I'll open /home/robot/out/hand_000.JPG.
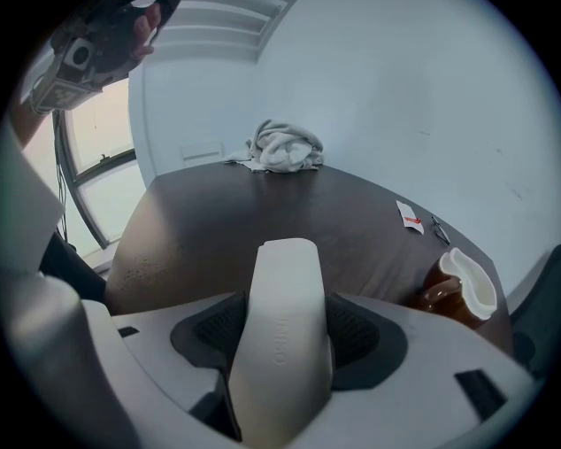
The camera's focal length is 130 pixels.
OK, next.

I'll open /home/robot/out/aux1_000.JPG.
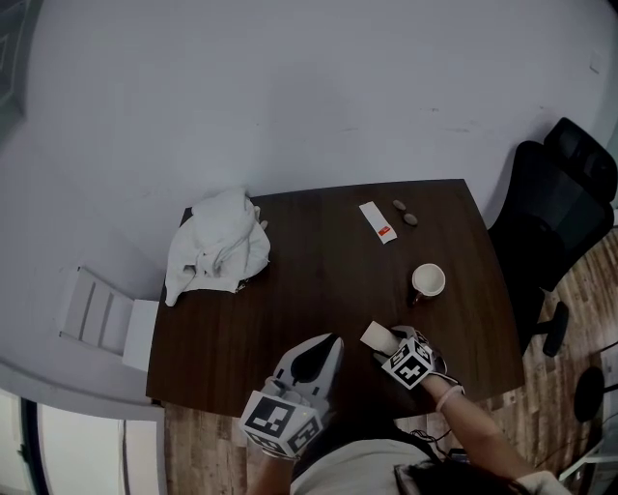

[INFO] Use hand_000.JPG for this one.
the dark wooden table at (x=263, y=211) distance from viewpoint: 282 millimeters
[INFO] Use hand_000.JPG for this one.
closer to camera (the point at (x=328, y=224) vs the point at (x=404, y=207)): The point at (x=328, y=224)
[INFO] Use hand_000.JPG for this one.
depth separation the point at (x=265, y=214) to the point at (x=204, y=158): 755 millimeters
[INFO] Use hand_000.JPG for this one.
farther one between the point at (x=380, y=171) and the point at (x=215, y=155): The point at (x=215, y=155)
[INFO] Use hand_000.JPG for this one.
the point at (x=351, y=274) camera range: 169 millimeters
